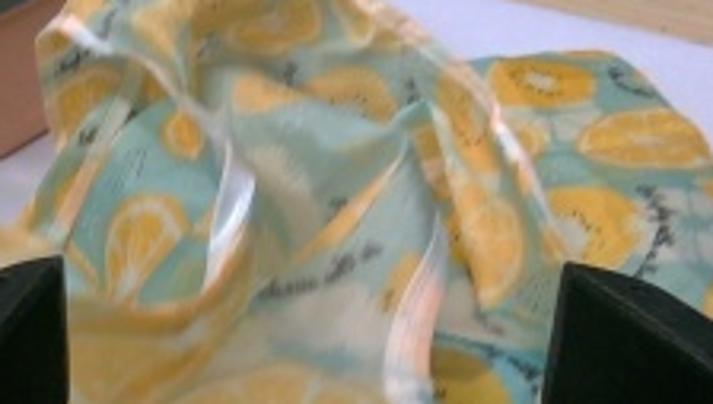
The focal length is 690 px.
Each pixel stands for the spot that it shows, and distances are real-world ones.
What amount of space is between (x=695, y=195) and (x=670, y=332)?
0.610 ft

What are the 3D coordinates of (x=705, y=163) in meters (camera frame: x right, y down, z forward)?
(0.120, -0.013, 0.267)

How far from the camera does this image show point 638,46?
39.2 cm

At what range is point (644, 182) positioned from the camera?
0.843 feet

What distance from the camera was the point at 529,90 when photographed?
0.32 metres

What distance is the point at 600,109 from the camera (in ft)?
1.01

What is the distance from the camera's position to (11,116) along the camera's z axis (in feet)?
1.15

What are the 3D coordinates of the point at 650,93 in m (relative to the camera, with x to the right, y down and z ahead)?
(0.118, -0.044, 0.312)

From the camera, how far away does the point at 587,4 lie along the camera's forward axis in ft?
1.49

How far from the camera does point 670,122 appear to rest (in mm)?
293

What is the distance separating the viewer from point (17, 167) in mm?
348

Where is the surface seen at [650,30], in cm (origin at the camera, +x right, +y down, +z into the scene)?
(15.3, -9.0, 40.4)

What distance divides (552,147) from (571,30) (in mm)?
147

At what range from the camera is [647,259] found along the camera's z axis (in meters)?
0.23
